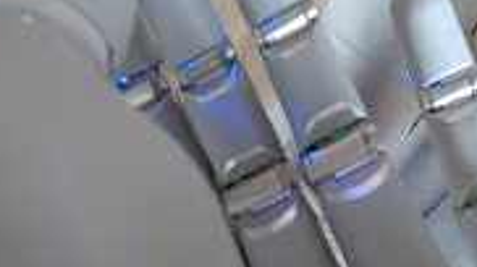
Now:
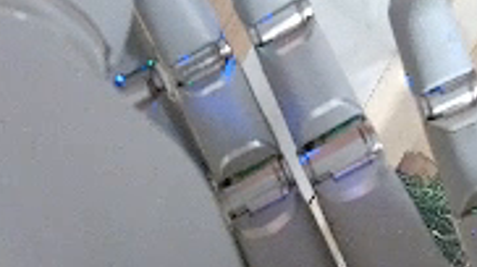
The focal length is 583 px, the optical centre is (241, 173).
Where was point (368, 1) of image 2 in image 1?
out of view
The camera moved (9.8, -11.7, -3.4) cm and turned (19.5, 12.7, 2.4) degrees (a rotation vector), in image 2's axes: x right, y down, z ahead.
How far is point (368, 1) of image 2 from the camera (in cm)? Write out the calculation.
Same point in image 1: out of view, so can't triangulate
Estimated depth: about 53.0 cm
